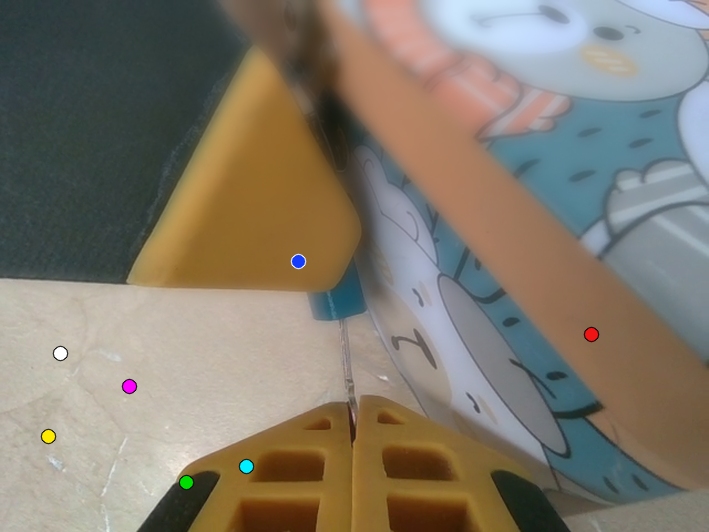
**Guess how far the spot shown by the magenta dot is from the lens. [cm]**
18.5

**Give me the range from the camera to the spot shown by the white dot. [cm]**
20.3

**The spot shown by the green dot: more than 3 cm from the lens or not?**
yes

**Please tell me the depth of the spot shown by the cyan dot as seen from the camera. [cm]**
6.6

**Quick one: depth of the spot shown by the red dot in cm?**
4.3

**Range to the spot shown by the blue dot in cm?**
7.4

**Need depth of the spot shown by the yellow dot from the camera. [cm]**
18.7

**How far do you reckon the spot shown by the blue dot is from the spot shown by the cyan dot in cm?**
3.3

